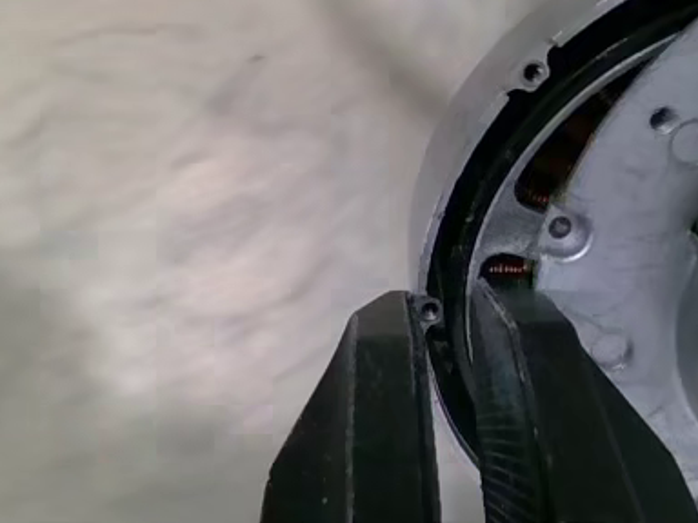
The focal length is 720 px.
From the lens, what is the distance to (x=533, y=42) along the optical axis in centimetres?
10.2

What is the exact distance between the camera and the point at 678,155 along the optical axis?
8.7 centimetres

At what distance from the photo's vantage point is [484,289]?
92mm

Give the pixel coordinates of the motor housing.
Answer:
(484,169)

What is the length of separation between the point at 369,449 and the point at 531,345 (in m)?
0.022

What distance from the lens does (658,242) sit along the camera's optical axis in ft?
0.307

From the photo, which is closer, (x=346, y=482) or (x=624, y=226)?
(x=346, y=482)

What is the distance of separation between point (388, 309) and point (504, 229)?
0.087 ft

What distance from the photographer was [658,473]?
64 millimetres

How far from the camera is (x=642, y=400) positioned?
9.5 centimetres

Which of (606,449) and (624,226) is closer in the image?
(606,449)

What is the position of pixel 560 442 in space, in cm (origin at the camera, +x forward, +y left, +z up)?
(6.4, -1.9, -1.6)

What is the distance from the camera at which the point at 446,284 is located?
11.2 centimetres

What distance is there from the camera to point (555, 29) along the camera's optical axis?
0.099 meters

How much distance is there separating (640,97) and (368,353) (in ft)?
0.150

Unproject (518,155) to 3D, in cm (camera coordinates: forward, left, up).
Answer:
(10.0, -2.4, 1.5)

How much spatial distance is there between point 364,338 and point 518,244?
3.2cm
